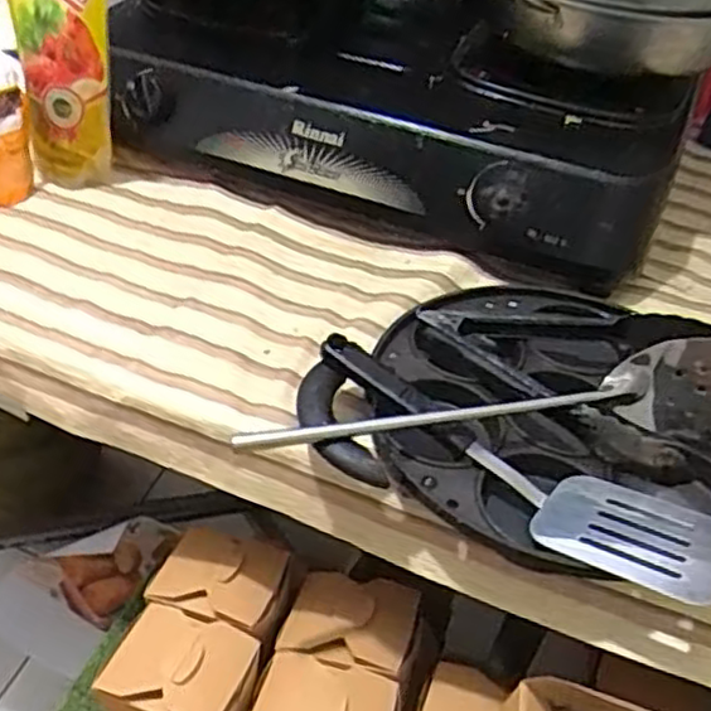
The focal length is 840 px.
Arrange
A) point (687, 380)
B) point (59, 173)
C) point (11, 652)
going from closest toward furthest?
point (687, 380)
point (59, 173)
point (11, 652)

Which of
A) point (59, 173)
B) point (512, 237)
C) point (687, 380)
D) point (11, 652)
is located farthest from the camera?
point (11, 652)

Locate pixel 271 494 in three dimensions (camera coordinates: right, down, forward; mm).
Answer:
(-60, 99, 595)

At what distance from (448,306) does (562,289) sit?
0.124 metres

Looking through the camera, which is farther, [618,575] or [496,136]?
[496,136]

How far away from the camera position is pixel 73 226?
770 millimetres

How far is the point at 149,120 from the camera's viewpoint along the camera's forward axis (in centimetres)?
81.5

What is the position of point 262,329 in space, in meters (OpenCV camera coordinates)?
(-0.075, -0.021, 0.679)

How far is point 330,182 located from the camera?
778mm

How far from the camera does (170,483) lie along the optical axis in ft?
4.103

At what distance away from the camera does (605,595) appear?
53.8 cm

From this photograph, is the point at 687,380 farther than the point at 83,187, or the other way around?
the point at 83,187

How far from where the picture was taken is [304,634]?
646 millimetres

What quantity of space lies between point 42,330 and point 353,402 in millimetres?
253

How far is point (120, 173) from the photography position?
863 mm

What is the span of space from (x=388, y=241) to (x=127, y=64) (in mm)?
305

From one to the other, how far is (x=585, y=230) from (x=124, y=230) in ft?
1.344

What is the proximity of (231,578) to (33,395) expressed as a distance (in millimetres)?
213

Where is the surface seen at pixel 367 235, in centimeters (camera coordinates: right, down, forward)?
(1.0, -11.1, 78.6)

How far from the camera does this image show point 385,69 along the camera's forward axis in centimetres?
83.3

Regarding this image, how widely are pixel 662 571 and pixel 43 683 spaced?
1.027 meters

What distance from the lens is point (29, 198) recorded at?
31.02 inches

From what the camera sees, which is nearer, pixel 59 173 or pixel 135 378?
pixel 135 378
